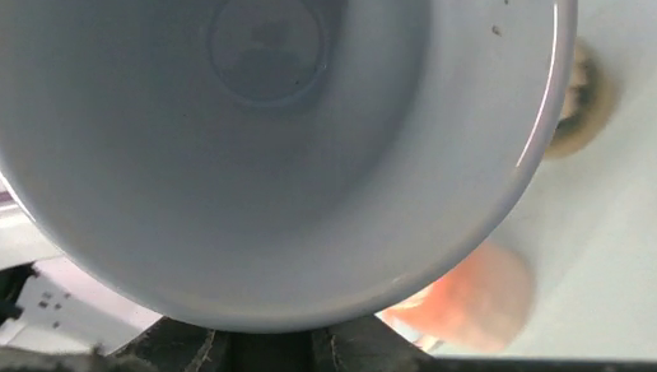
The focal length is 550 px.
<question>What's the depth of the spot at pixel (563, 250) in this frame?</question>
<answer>426 mm</answer>
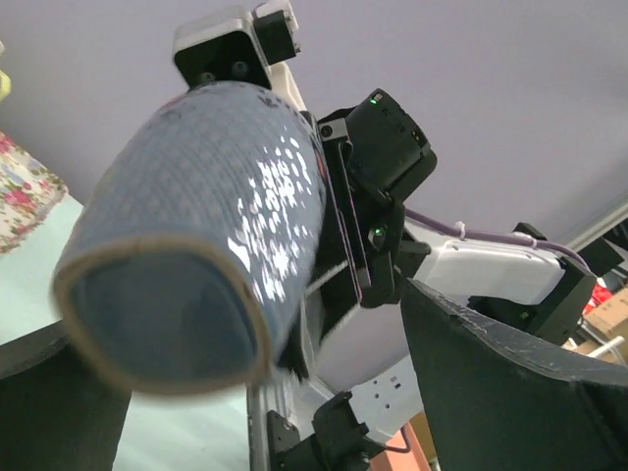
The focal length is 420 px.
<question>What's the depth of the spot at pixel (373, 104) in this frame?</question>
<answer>281 mm</answer>
